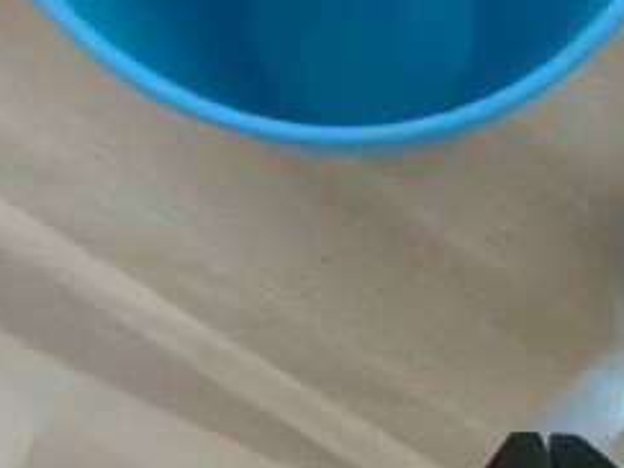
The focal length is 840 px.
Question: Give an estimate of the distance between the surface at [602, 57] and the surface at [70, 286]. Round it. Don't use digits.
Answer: twenty-four centimetres

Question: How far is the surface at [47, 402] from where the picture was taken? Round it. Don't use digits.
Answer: thirty-five centimetres

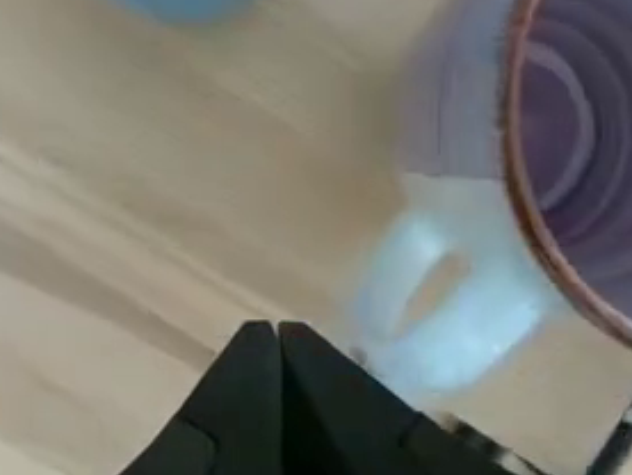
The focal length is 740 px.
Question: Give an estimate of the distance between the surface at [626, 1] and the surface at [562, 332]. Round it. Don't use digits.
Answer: ten centimetres

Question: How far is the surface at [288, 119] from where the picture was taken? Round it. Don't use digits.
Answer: twenty-two centimetres

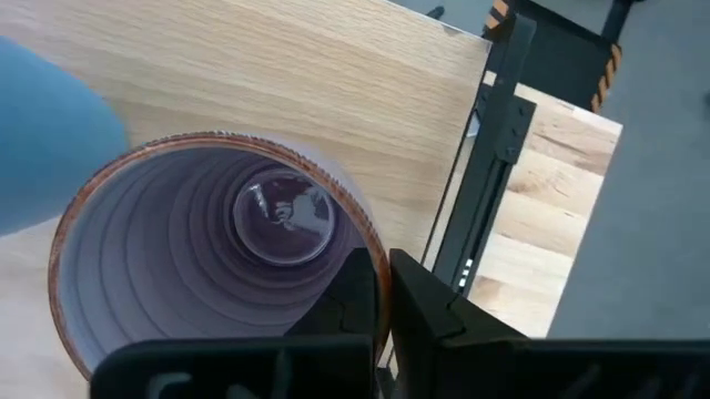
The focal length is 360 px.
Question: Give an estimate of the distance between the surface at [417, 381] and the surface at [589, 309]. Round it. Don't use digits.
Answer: one hundred sixty-three centimetres

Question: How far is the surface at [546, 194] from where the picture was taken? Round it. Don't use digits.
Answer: thirty-eight centimetres

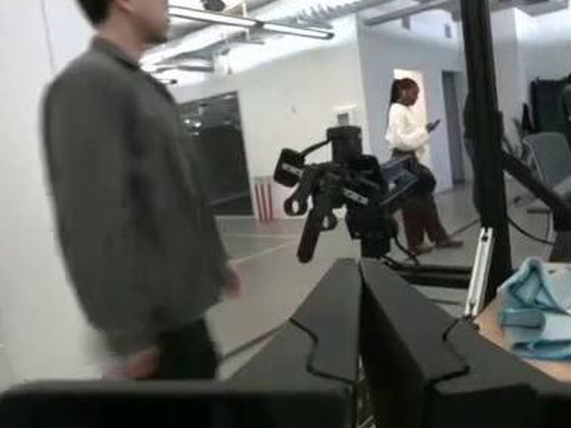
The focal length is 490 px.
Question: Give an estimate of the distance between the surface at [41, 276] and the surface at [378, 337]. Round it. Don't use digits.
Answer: two hundred fifty-five centimetres

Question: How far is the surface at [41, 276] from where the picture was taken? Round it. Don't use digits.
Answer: two hundred thirty-six centimetres

